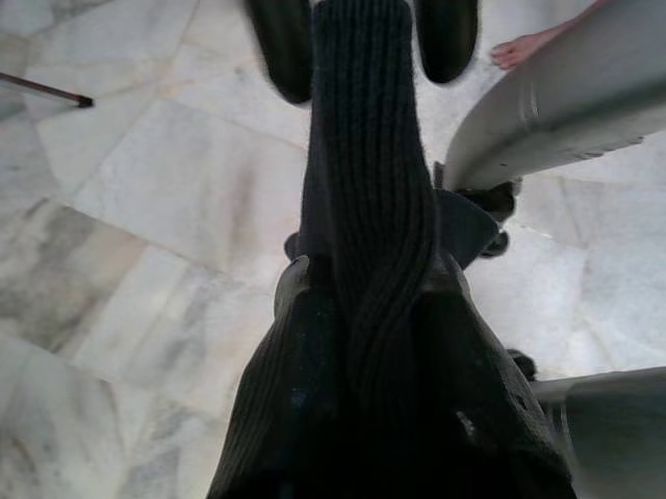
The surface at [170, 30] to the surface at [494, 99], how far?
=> 91.5 cm
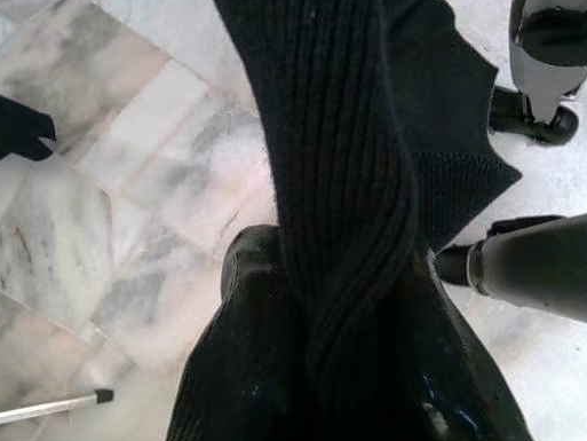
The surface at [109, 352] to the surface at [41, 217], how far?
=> 32.8 cm
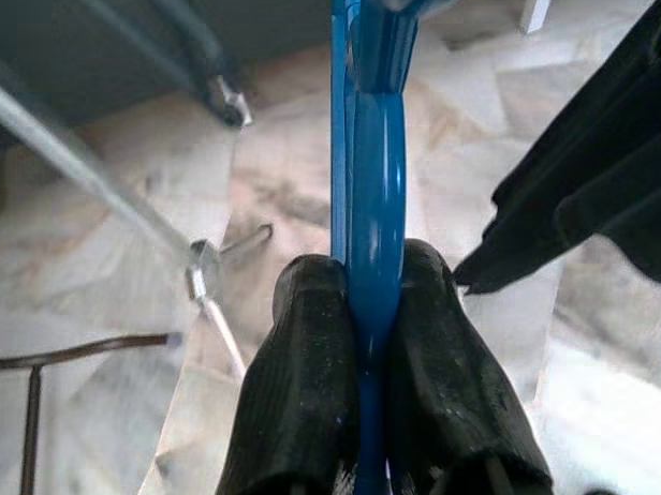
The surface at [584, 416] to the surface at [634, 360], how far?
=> 12.7 cm
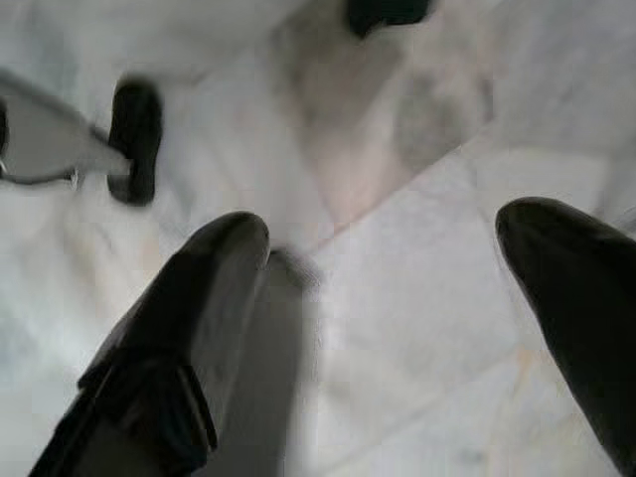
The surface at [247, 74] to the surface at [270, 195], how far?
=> 18.4 cm
